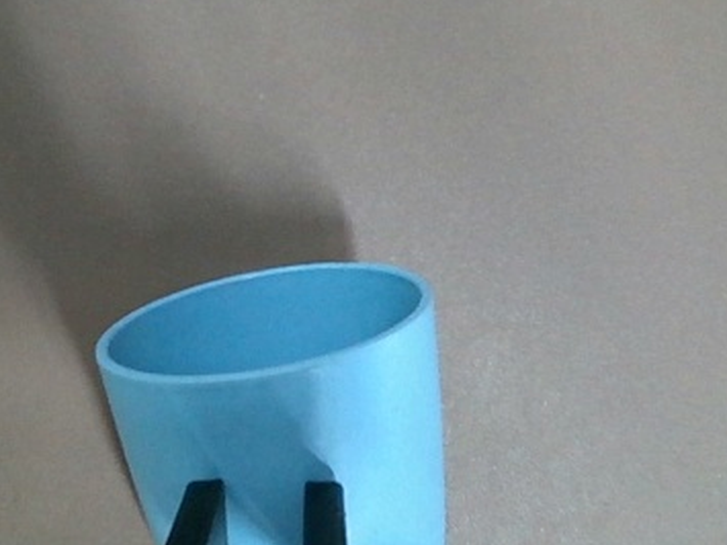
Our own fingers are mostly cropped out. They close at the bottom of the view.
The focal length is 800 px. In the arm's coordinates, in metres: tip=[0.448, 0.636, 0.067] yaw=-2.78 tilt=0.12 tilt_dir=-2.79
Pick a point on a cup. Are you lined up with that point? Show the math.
Cup: at (332, 380)
Going straight down, the gripper lands at: (264, 525)
Gap right in the image ≈ 0.014 m
Gap up in the image ≈ 0.033 m
Image right, in the arm's axes = (cos(yaw), sin(yaw)) = (cos(-2.78), sin(-2.78)) = (-0.935, -0.354)
Image up, in the arm's axes = (-sin(yaw), cos(yaw)) = (0.354, -0.935)
Move = gap right · image right + gap up · image up = 0.014 · (-0.935, -0.354) + 0.033 · (0.354, -0.935) = (-0.001, -0.036) m
New position = tip + move = (0.448, 0.636) + (-0.001, -0.036) = (0.447, 0.600) m
Distance to move = √((-0.001)² + (-0.036)²) = 0.036 m
Lined up (within 0.02 m)? 0.036 ≥ 0.02, so no
